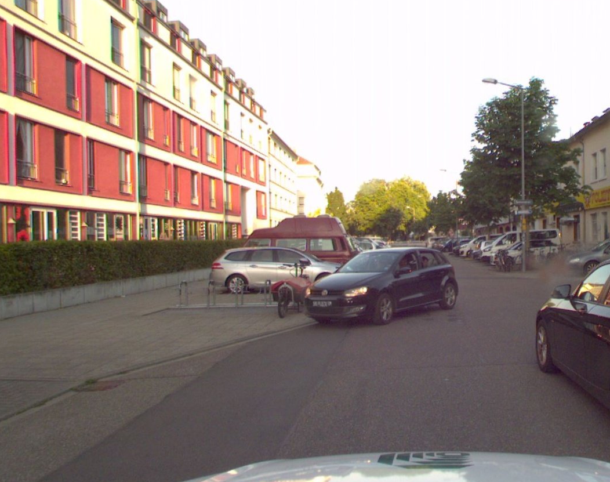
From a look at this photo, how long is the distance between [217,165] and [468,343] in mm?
41317

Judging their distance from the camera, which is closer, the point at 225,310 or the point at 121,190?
the point at 225,310

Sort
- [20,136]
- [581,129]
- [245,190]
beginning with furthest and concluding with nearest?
[245,190] > [581,129] > [20,136]

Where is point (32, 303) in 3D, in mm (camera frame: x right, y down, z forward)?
(-6033, 1404, 14475)

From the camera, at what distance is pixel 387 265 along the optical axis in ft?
40.0

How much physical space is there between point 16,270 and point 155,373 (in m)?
7.95

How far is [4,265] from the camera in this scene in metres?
13.8

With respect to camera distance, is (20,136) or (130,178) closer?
(20,136)

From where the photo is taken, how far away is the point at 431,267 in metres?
11.8

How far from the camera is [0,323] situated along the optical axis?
13.0m

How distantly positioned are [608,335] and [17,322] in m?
12.1

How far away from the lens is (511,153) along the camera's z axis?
26.3 meters

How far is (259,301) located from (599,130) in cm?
2375

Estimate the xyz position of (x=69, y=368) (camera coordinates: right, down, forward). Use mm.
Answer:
(-3066, 1712, 8443)

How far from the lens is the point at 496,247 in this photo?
31742 mm

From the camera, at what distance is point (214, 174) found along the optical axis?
46.7m

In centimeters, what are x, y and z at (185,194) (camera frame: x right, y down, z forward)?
(-771, -317, 4129)

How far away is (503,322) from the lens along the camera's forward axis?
9.68m

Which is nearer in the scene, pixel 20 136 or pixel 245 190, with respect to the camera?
pixel 20 136

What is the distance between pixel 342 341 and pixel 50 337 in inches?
214

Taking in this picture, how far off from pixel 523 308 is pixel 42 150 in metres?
22.3

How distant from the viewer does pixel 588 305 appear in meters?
4.75

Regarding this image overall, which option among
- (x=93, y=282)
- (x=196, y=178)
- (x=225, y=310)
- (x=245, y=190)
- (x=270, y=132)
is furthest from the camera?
(x=270, y=132)
